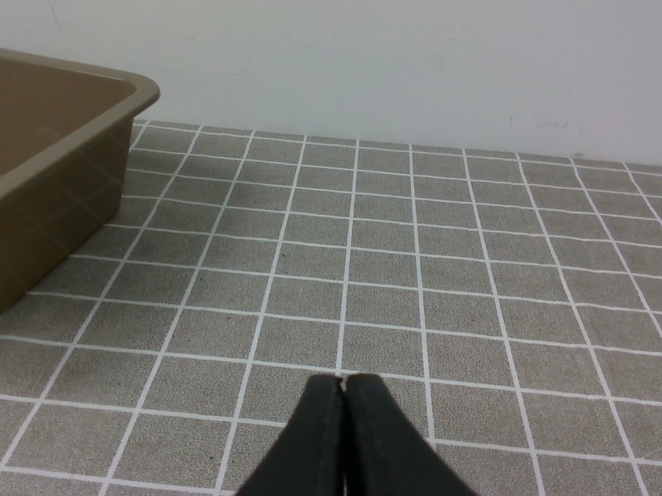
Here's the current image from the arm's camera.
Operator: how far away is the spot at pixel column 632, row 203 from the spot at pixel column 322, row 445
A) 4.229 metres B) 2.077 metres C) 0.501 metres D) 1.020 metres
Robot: C) 0.501 metres
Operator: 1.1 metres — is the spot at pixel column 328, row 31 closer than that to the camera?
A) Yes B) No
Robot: A) Yes
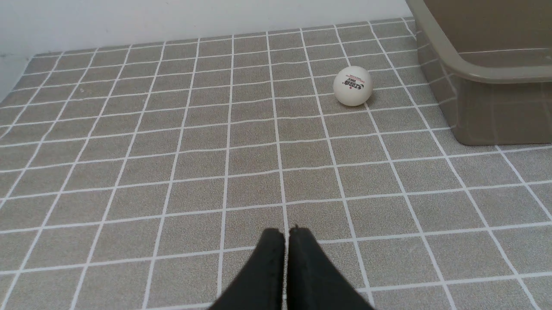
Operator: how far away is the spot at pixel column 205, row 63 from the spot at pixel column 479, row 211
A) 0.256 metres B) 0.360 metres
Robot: B) 0.360 metres
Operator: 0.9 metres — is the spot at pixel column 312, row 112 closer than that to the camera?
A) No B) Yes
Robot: B) Yes
